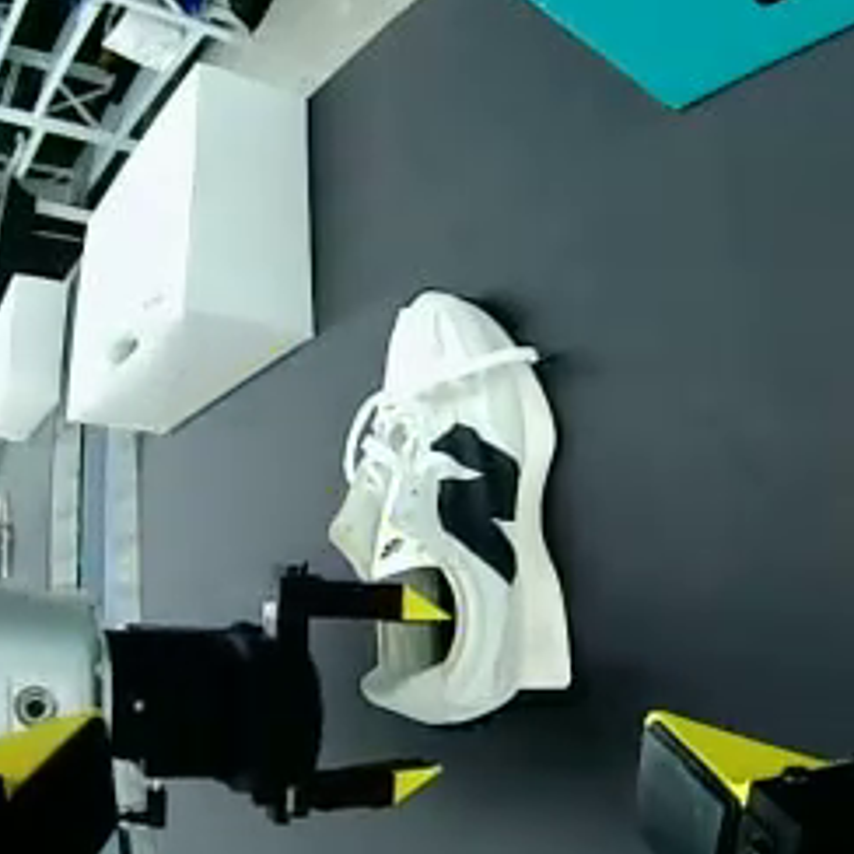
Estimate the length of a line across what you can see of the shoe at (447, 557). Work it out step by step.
Physical size: about 27.9 cm
Edge pixels: (430, 295), (458, 721)
Apparent size = sqrt((458 - 430)^2 + (721 - 295)^2) = 427 px
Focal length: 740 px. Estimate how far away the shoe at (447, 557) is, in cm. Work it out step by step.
Distance from the camera = focal length * physical size / apparent size = 740 * 27.9 / 427 = 48.4 cm
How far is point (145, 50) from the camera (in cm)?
315.1
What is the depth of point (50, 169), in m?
4.501
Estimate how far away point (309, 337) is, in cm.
70.6
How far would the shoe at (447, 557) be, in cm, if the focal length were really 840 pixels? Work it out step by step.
Distance from the camera = focal length * physical size / apparent size = 840 * 27.9 / 427 = 54.9 cm
